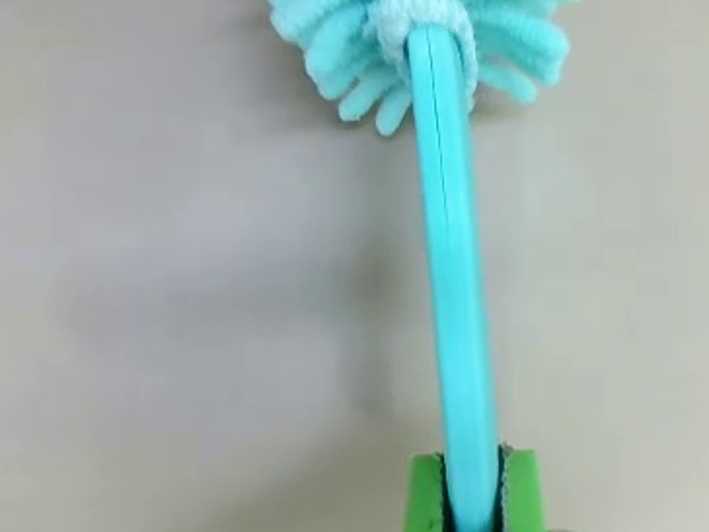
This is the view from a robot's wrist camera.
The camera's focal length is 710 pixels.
Question: camera to the spot at pixel column 78, row 425 distance pls
Answer: Its depth is about 20.1 cm.

Question: From the camera, how far is the spot at pixel column 281, row 59?
Answer: Roughly 21.2 cm from the viewpoint.

Question: What is the depth value of the spot at pixel column 585, row 248?
Answer: Close to 22.0 cm.

Question: depth from camera for the spot at pixel column 43, row 26
Answer: Approximately 20.4 cm.

Question: Could you estimate how far the spot at pixel column 581, row 230 is from the camera?
Answer: 22.0 cm.

